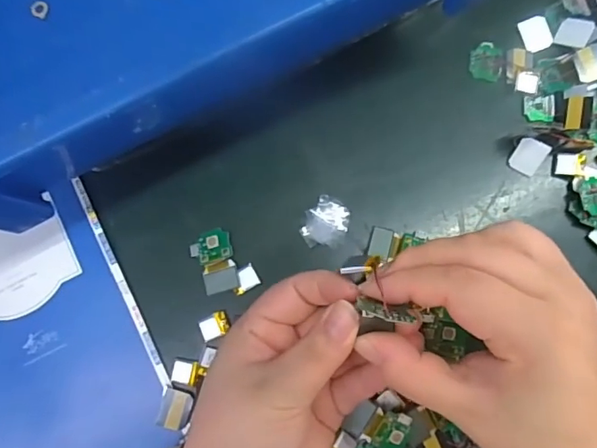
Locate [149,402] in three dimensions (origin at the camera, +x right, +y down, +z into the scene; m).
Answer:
(-0.089, 0.107, 0.301)

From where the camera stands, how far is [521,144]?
304 mm

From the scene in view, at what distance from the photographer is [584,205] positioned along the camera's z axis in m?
0.294

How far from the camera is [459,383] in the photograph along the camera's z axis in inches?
7.87

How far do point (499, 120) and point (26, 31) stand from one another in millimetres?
279

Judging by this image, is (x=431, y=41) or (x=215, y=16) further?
(x=431, y=41)

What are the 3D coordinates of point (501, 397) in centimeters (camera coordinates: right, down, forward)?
(8.0, 6.8, 19.0)

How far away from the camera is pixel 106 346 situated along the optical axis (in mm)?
308

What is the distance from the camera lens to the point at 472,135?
1.022ft

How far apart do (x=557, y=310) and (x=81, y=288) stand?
0.875 ft

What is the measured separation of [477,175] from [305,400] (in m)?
0.182

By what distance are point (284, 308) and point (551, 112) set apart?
0.215 m

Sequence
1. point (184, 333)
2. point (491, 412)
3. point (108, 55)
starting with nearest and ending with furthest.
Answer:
point (491, 412) < point (108, 55) < point (184, 333)

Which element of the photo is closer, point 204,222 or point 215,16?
point 215,16

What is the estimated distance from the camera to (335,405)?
0.252 metres

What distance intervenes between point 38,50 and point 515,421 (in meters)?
0.286

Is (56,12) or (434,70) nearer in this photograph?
(56,12)

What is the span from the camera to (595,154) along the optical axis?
11.74 inches

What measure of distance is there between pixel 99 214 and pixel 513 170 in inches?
10.47

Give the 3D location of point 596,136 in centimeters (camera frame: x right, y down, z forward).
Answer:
(18.6, -5.5, 29.9)

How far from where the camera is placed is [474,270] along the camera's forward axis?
0.197 meters

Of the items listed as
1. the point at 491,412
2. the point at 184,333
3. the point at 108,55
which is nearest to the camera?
the point at 491,412

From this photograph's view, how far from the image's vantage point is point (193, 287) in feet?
1.010
